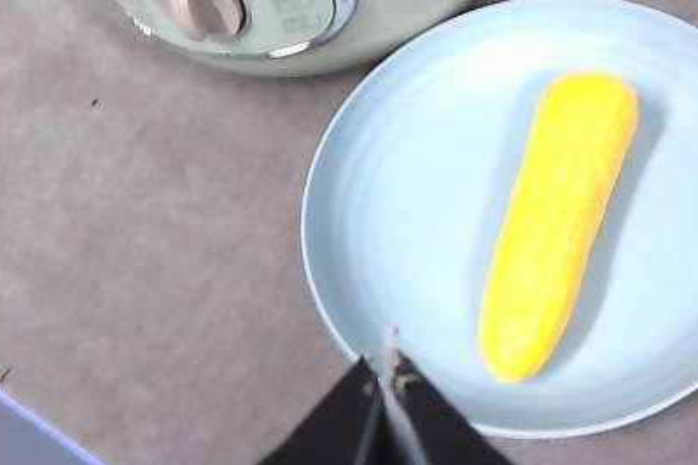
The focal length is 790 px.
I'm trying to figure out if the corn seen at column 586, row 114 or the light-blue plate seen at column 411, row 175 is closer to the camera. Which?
The corn.
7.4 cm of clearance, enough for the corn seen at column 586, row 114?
Yes.
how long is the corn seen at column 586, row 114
13.2 cm.
